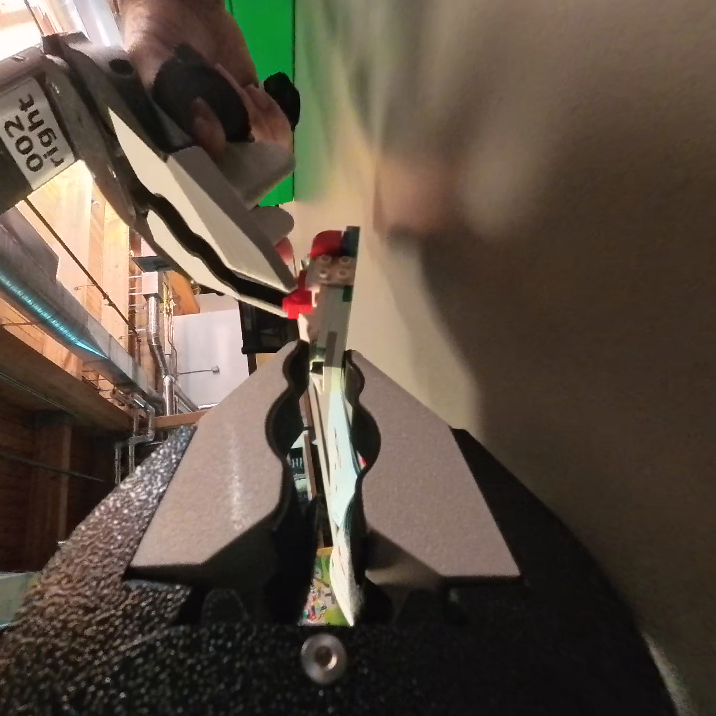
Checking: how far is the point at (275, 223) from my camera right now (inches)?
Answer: 8.0 in
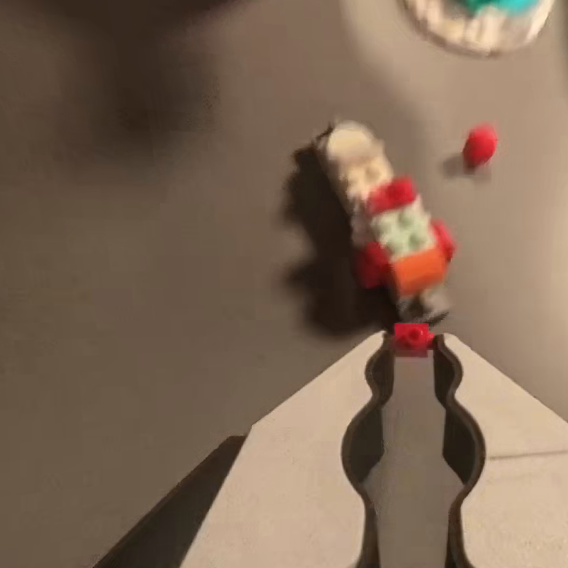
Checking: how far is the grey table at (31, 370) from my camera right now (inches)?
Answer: 6.9 in
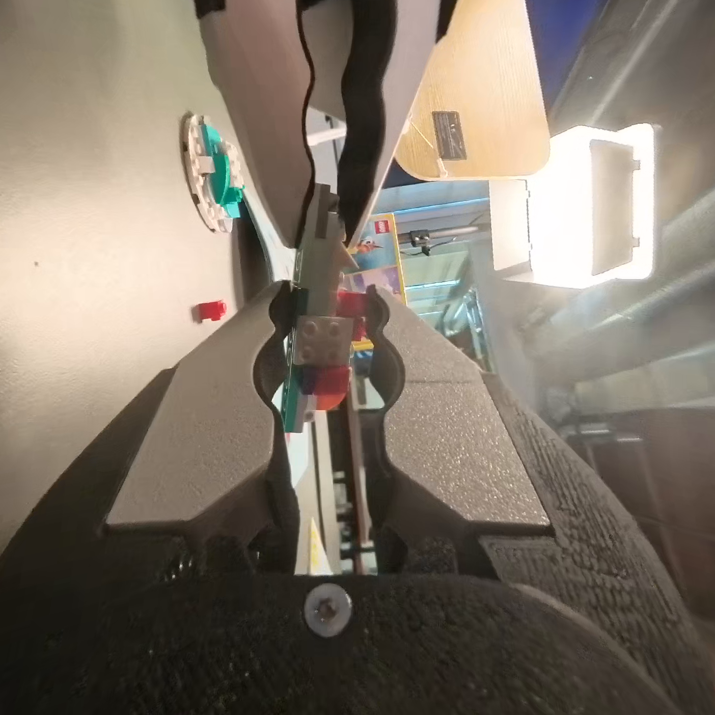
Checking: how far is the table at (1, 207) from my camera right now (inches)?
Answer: 3.3 in
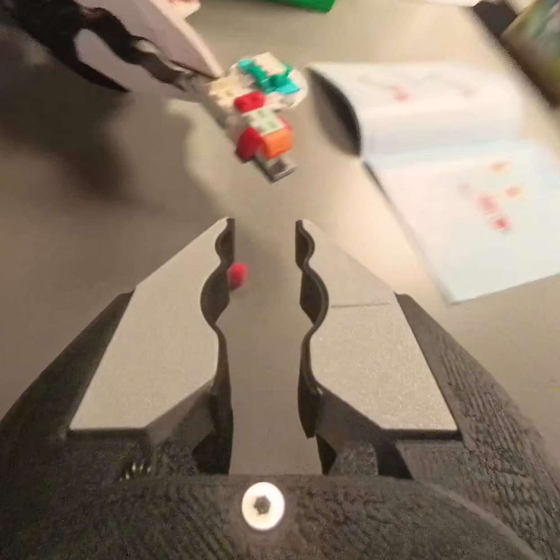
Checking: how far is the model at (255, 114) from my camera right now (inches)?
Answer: 6.8 in
